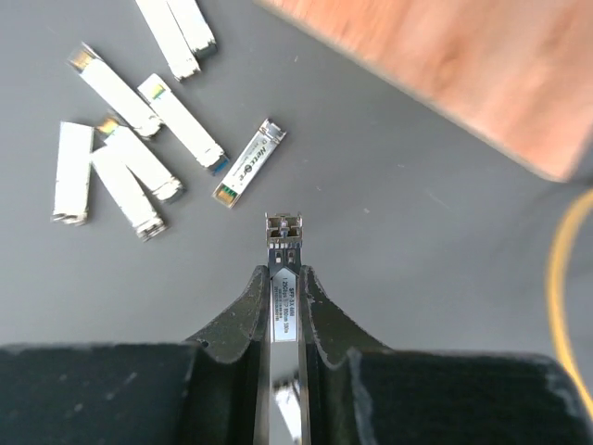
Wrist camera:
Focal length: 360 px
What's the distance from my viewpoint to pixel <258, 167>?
0.211 metres
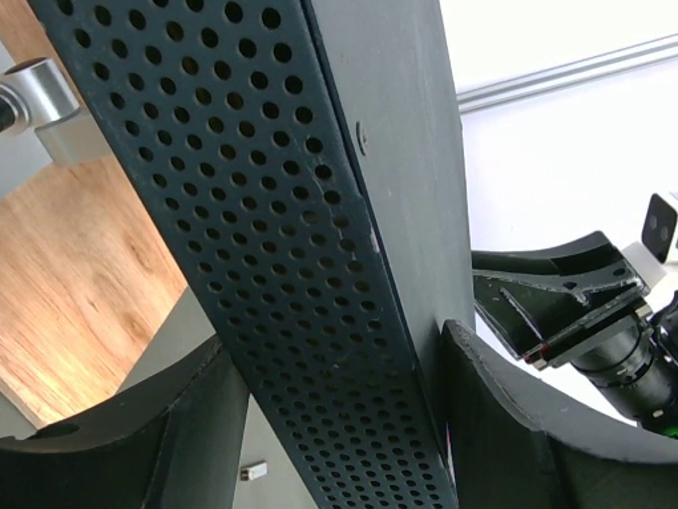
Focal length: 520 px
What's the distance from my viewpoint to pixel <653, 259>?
0.370 metres
